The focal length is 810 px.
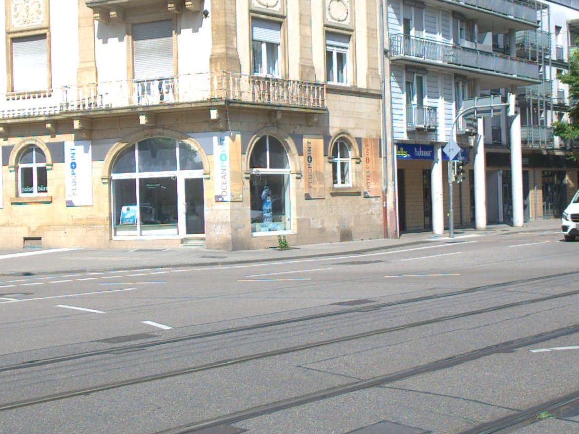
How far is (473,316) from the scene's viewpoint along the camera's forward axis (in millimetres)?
10318

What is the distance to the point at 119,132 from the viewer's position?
2803 centimetres

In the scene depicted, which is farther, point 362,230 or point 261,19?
point 362,230

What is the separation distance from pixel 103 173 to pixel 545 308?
2019 cm

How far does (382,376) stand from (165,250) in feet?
67.0

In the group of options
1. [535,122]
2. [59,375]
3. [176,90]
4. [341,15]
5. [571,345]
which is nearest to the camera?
[59,375]

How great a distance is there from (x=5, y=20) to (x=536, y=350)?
86.3 ft

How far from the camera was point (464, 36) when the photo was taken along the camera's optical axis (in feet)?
128

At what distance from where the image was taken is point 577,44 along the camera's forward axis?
50711 millimetres

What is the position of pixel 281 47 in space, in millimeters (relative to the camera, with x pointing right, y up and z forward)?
(-296, 5792, 28978)

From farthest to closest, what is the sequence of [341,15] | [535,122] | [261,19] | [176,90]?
[535,122], [341,15], [261,19], [176,90]

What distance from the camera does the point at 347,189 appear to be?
102 feet

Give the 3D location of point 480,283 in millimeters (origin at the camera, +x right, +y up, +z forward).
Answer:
(3309, -1090, 14367)

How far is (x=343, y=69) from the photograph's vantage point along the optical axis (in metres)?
32.1

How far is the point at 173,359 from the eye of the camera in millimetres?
7895

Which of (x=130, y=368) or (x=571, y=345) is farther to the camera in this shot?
(x=571, y=345)

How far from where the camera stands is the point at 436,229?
3696 centimetres

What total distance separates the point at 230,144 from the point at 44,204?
7534mm

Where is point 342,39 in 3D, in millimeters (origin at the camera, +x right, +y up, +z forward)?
(2047, 6564, 31553)

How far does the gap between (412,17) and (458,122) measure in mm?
5591

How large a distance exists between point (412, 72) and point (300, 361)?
28.8 metres

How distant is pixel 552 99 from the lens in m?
54.1
